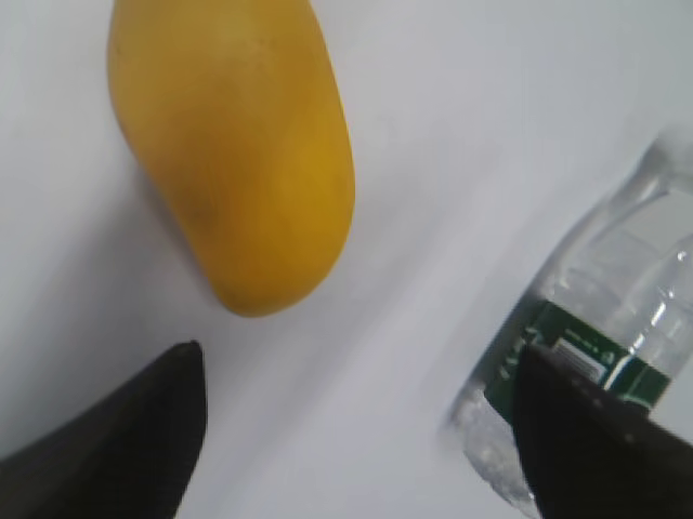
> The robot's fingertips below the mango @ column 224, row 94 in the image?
Yes.
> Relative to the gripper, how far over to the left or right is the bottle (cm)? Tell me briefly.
Roughly 10.4 centimeters to the right.
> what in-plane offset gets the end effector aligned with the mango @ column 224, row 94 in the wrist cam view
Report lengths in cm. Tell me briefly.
3.5 centimeters to the left and 6.2 centimeters up.
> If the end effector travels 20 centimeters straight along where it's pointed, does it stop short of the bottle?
no
